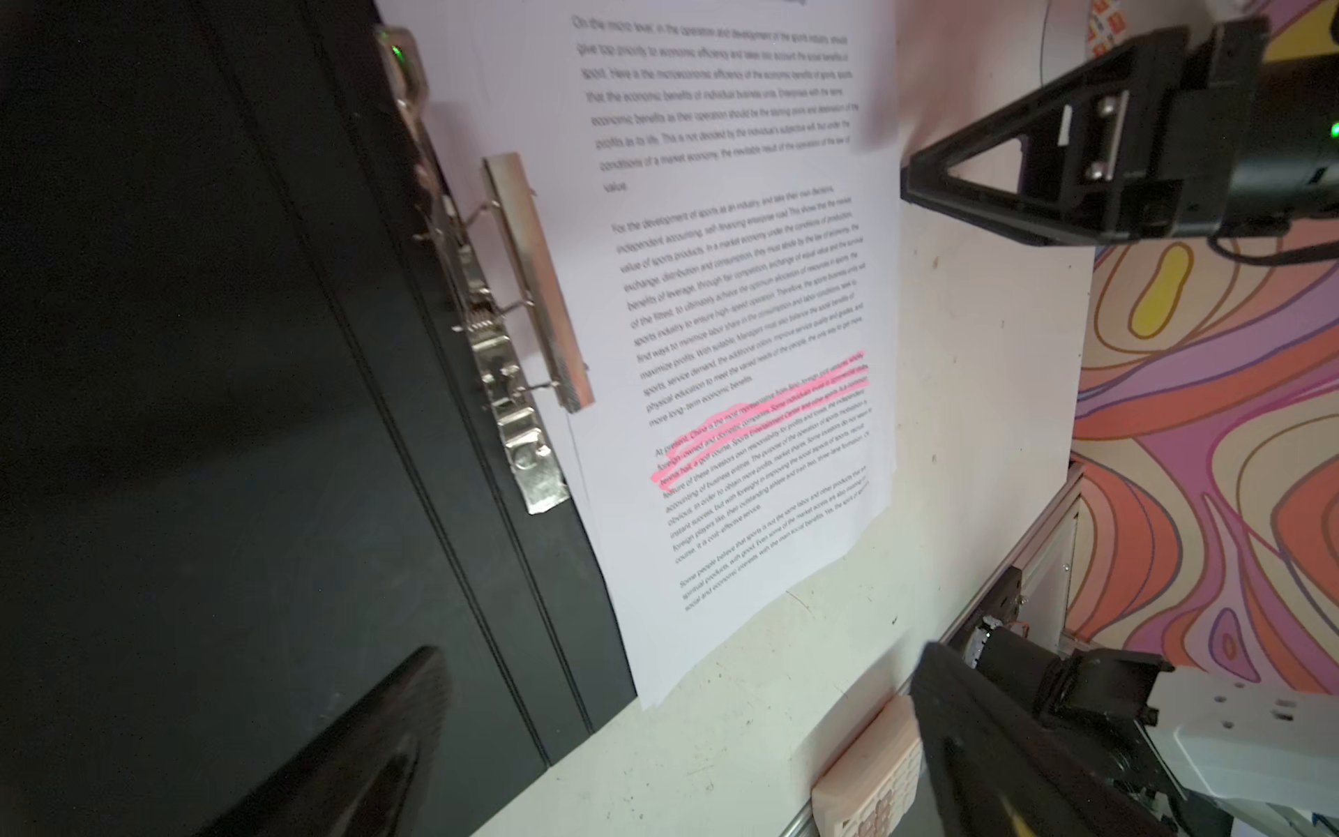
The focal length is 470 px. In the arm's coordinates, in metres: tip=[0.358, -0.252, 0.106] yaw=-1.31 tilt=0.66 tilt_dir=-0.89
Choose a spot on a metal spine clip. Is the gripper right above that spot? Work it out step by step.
Metal spine clip: at (532, 460)
Going straight down, the gripper lands at: (517, 516)
Error right in the picture ≈ 0.006 m
Error up in the picture ≈ 0.019 m
Picture right, in the arm's axes = (cos(yaw), sin(yaw)) = (cos(-1.31), sin(-1.31)) = (0.258, -0.966)
Picture up, in the arm's axes = (-sin(yaw), cos(yaw)) = (0.966, 0.258)
Move = error right × picture right + error up × picture up = 0.006 × (0.258, -0.966) + 0.019 × (0.966, 0.258) = (0.020, -0.001) m
New position = tip + move = (0.358, -0.252) + (0.020, -0.001) = (0.378, -0.253) m
Distance to move = √(0.020² + (-0.001)²) = 0.02002 m
Lined up (within 0.02 m)? 0.02002 ≥ 0.02, so no
